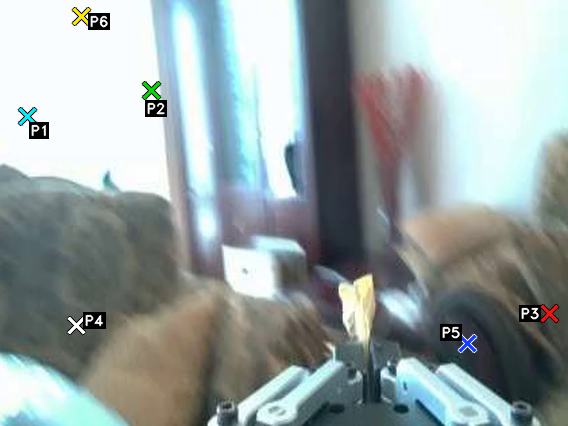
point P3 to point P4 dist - 144 centimeters.
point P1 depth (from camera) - 327 centimeters.
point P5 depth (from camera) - 125 centimeters.
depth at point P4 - 145 centimeters.
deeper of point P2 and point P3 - Point P2.
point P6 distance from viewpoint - 339 centimeters.
